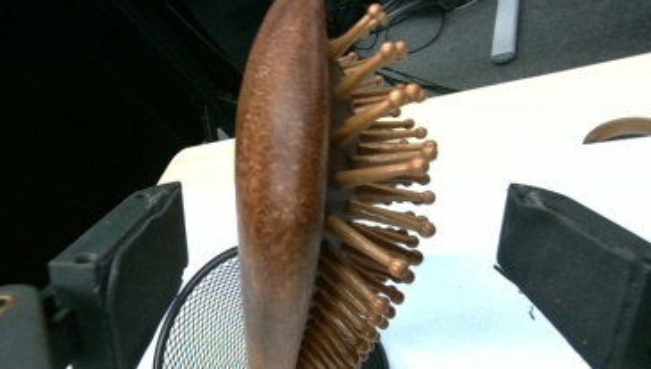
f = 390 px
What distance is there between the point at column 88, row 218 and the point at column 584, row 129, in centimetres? Approx. 132.8 centimetres
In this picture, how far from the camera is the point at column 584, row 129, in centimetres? Approx. 27.7 centimetres
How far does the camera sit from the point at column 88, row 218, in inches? Approx. 47.4 inches
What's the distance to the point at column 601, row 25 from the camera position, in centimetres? Approx. 109.5 centimetres
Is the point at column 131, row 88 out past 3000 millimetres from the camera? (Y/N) N
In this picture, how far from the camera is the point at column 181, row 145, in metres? Approx. 1.519 metres
